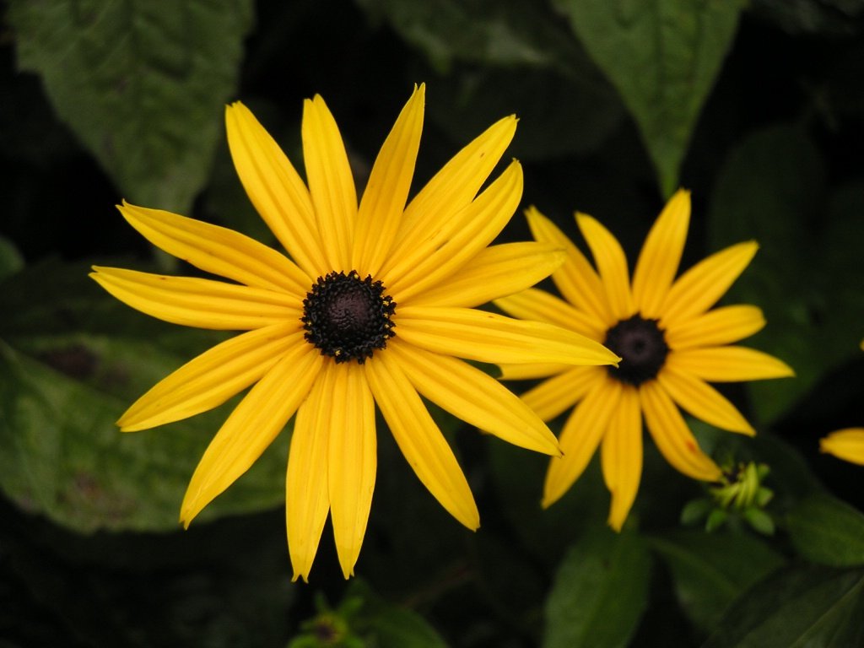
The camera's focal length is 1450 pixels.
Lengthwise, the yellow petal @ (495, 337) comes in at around 0.03 metres.
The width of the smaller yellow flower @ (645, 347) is 0.06 metres.
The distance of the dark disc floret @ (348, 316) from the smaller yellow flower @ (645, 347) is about 0.06 metres.
